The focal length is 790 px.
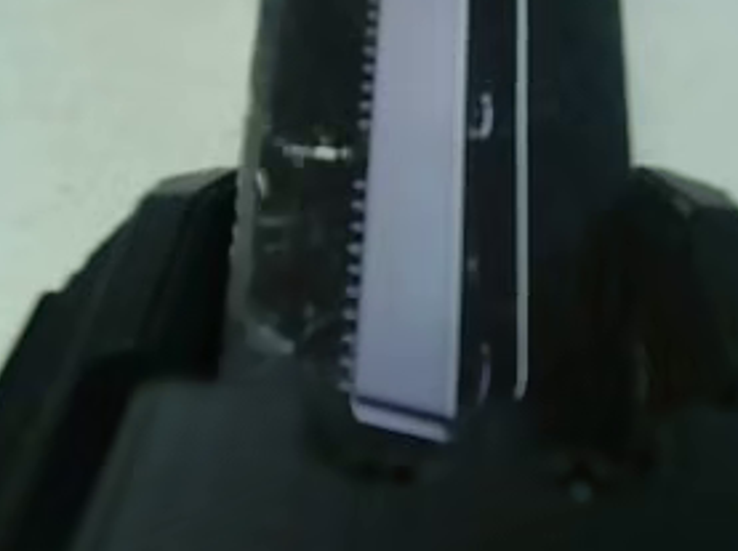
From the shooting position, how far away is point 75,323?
8.7 centimetres

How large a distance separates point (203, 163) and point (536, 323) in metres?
0.070

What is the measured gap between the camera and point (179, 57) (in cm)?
15.4

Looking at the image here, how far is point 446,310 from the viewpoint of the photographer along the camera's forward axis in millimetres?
109

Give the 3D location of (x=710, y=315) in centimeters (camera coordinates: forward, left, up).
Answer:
(8.4, -3.8, -0.4)

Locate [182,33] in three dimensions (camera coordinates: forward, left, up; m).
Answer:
(0.156, 0.036, 0.048)

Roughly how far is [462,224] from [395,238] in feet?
0.034

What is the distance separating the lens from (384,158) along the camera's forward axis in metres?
0.116

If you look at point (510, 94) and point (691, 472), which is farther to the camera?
point (510, 94)

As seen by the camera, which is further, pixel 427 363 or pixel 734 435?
pixel 427 363

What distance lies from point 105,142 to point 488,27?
0.071 m

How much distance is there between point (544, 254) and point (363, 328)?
30 millimetres

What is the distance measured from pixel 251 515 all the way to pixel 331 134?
74 mm

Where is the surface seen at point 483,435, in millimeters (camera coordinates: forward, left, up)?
(103, -15, -21)

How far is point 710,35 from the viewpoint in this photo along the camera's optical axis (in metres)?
0.185

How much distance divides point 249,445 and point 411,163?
0.068m

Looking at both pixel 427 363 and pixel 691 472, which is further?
pixel 427 363

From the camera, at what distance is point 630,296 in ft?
0.363

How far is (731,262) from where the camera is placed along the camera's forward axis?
0.092 m

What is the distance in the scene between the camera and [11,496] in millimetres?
70

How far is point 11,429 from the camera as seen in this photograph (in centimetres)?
7.6
